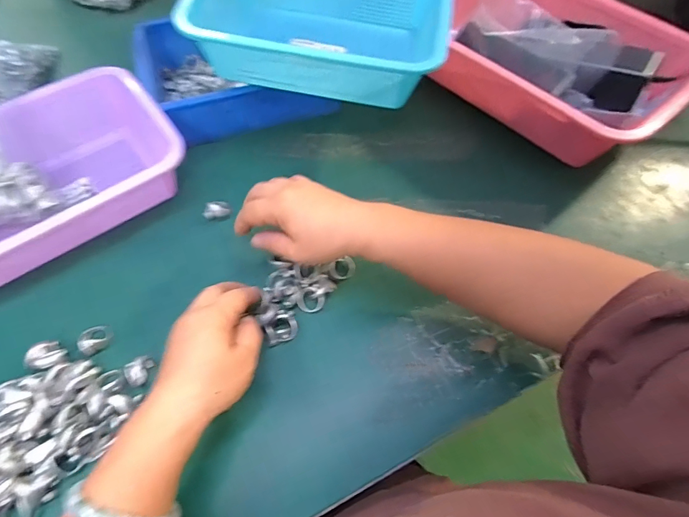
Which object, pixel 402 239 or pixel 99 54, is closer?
pixel 402 239

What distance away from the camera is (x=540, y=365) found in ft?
1.198

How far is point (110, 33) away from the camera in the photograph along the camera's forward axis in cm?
63.1

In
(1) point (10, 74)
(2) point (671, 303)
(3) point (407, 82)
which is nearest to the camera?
(2) point (671, 303)

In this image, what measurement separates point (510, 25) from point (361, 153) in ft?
0.805

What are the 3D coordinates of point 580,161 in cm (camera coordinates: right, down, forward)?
(26.3, -10.9, 46.3)

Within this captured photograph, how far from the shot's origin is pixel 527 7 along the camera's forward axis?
0.491m

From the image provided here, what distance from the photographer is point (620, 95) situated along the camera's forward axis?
0.506 m

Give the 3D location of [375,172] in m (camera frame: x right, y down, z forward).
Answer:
(0.035, -0.102, 0.470)

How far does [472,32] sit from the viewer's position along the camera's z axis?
51.8 cm

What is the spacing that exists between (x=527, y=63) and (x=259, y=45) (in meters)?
0.309

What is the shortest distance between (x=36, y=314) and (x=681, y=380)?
20.34 inches

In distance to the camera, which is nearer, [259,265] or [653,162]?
[259,265]

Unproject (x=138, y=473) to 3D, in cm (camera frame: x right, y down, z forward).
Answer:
(-12.5, 13.0, 22.9)

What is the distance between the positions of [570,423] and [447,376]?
0.096m

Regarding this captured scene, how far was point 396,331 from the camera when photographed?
372mm

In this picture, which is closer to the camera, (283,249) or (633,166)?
(283,249)

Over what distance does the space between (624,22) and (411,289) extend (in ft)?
1.380

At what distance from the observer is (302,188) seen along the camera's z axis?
1.106 feet

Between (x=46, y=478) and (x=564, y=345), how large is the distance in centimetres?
40.4

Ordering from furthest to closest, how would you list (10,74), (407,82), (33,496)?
(10,74)
(407,82)
(33,496)

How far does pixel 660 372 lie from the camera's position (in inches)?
9.45

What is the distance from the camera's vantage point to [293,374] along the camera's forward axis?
350mm
